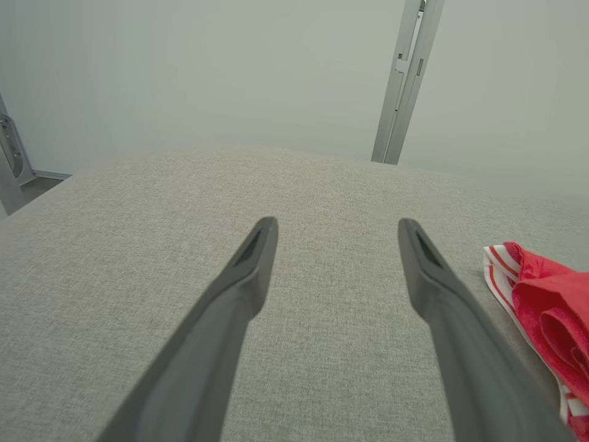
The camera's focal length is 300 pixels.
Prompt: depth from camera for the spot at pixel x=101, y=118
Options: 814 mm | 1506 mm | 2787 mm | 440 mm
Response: 814 mm

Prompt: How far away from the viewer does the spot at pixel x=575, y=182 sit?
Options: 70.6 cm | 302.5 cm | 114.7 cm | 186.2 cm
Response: 70.6 cm

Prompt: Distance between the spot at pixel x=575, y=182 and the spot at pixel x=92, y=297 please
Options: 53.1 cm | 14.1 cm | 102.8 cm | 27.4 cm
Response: 102.8 cm

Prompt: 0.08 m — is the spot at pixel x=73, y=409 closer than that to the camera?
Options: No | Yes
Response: No

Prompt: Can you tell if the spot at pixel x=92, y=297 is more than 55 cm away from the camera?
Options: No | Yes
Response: No

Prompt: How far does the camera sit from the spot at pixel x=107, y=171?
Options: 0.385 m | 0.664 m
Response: 0.385 m

